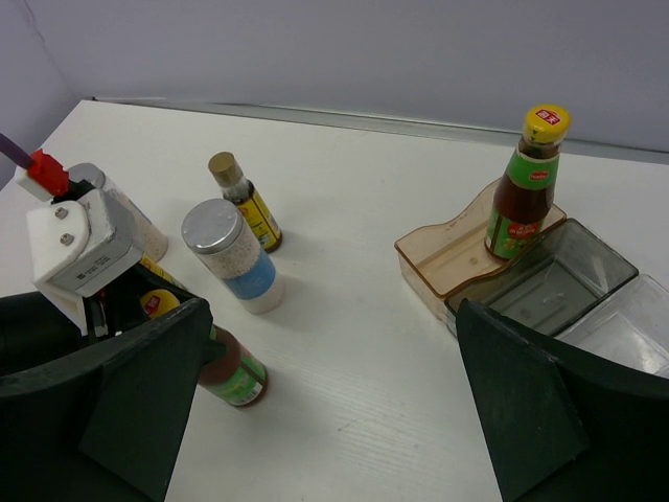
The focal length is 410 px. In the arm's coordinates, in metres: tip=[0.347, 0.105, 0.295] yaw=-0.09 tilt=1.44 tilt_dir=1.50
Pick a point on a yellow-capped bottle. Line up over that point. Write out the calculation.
Yellow-capped bottle: at (524, 194)
Spot straight below the gripper: (390, 438)
Gap right in the image ≈ 0.140 m
Gap up in the image ≈ 0.174 m
Image right, in the arm's axes = (cos(yaw), sin(yaw)) = (cos(-0.09), sin(-0.09)) = (0.996, -0.090)
Image up, in the arm's axes = (-sin(yaw), cos(yaw)) = (0.090, 0.996)
Move = gap right × image right + gap up × image up = 0.140 × (0.996, -0.090) + 0.174 × (0.090, 0.996) = (0.155, 0.161) m
Goal = tip + move = (0.347, 0.105) + (0.155, 0.161) = (0.502, 0.266) m
Distance to move = √(0.155² + 0.161²) = 0.223 m
Lined up before moving (within 0.02 m)? 0.223 ≥ 0.02, so no
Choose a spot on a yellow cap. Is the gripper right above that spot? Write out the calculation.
Yellow cap: at (547, 120)
Spot straight below the gripper: (390, 438)
Gap right in the image ≈ 0.148 m
Gap up in the image ≈ 0.188 m
Image right, in the arm's axes = (cos(yaw), sin(yaw)) = (cos(-0.09), sin(-0.09)) = (0.996, -0.090)
Image up, in the arm's axes = (-sin(yaw), cos(yaw)) = (0.090, 0.996)
Move = gap right × image right + gap up × image up = 0.148 × (0.996, -0.090) + 0.188 × (0.090, 0.996) = (0.164, 0.174) m
Goal = tip + move = (0.347, 0.105) + (0.164, 0.174) = (0.511, 0.279) m
Distance to move = √(0.164² + 0.174²) = 0.239 m
Lined up (within 0.02 m)? 0.239 ≥ 0.02, so no
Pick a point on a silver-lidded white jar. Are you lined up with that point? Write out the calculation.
Silver-lidded white jar: at (216, 232)
Spot straight below the gripper: (390, 438)
Gap right in the image ≈ -0.134 m
Gap up in the image ≈ 0.155 m
Image right, in the arm's axes = (cos(yaw), sin(yaw)) = (cos(-0.09), sin(-0.09)) = (0.996, -0.090)
Image up, in the arm's axes = (-sin(yaw), cos(yaw)) = (0.090, 0.996)
Move = gap right × image right + gap up × image up = -0.134 × (0.996, -0.090) + 0.155 × (0.090, 0.996) = (-0.120, 0.166) m
Goal = tip + move = (0.347, 0.105) + (-0.120, 0.166) = (0.227, 0.271) m
Distance to move = √((-0.120)² + 0.166²) = 0.205 m
Lined up (within 0.02 m)? 0.205 ≥ 0.02, so no
